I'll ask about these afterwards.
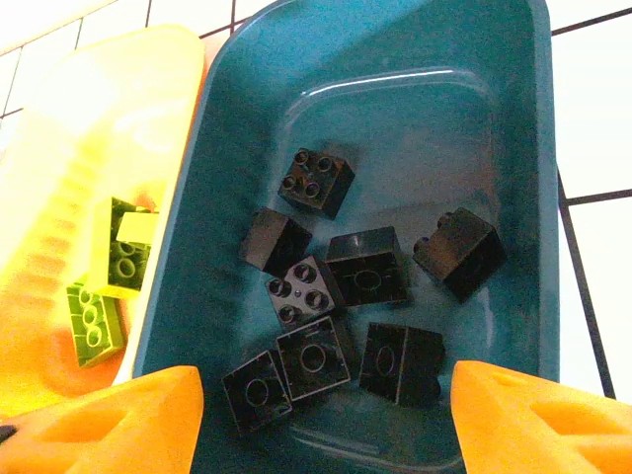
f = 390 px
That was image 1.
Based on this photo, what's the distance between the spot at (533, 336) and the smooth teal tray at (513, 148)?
3.9 in
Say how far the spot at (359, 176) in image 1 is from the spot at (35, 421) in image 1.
7.6 in
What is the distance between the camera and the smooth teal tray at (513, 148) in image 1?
7.4 in
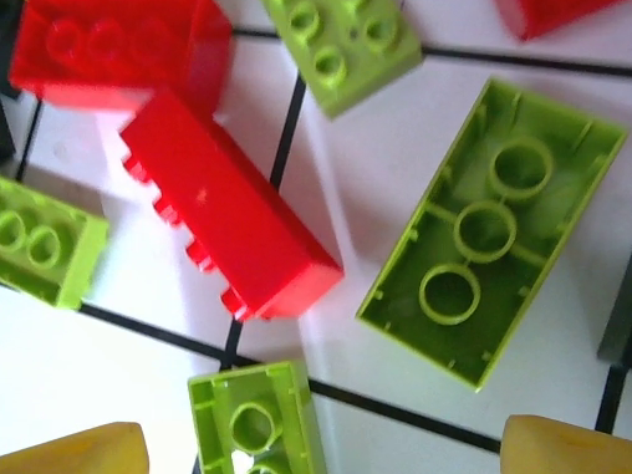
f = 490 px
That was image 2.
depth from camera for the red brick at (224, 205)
4.6 in
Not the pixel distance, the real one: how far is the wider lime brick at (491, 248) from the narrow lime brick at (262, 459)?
3.3 in
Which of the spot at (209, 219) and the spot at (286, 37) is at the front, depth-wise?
The spot at (209, 219)
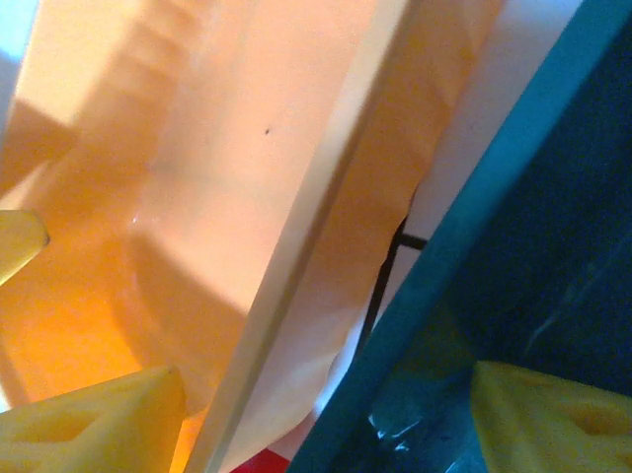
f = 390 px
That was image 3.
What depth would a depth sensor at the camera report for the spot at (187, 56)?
7.4 in
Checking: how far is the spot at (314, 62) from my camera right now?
6.0 in
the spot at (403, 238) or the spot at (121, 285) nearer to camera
The spot at (403, 238)
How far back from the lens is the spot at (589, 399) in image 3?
2.7 in
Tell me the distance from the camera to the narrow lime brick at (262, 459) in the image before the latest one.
5.2 in
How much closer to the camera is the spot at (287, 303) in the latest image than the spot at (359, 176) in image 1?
6.5 in
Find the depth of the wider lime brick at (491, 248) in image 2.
4.5 in
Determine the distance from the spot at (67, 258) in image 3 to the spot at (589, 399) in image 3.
8.2 in
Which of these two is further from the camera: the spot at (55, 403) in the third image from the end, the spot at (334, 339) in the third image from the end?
The spot at (55, 403) in the third image from the end
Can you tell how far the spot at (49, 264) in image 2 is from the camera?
6.1 in
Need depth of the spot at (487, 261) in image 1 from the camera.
6.9 in
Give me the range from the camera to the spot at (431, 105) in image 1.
8.8 in
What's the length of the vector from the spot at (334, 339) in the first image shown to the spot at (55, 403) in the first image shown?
7.2 in
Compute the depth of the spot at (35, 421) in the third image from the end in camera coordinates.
2.6 in
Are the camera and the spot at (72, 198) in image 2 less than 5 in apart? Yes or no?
No
